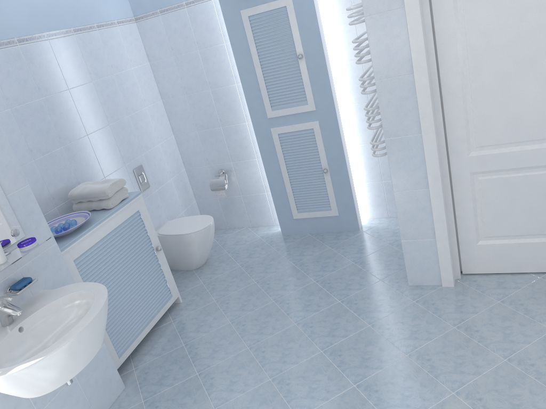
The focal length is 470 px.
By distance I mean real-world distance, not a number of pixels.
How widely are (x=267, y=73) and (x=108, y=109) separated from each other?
124cm

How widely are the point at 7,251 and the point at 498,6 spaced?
2.64 m

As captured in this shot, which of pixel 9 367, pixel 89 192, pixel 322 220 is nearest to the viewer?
pixel 9 367

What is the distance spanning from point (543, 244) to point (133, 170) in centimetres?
294

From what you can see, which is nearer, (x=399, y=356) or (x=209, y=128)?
(x=399, y=356)

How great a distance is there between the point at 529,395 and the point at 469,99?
4.90ft

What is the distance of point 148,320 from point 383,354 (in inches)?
62.4

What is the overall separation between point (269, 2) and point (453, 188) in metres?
1.82

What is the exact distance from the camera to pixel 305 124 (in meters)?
3.66

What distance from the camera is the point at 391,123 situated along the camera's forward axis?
2.64m

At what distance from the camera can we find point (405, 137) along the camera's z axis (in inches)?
104

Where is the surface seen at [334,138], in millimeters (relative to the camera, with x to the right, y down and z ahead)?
(474, -507, 3639)

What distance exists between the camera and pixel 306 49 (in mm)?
3412

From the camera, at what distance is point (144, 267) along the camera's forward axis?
127 inches

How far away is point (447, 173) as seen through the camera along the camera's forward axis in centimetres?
272

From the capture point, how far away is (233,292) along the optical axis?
352 centimetres

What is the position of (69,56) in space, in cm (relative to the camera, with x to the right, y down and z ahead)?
(-142, -104, 330)

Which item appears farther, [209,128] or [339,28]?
[209,128]

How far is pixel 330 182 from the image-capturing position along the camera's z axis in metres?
3.81

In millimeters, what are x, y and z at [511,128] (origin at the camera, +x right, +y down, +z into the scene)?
(1286, -409, 2548)

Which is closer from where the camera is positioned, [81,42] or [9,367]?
[9,367]

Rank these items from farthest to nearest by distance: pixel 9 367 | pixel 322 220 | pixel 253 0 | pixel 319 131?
pixel 322 220 → pixel 319 131 → pixel 253 0 → pixel 9 367

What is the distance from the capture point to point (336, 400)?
234 centimetres
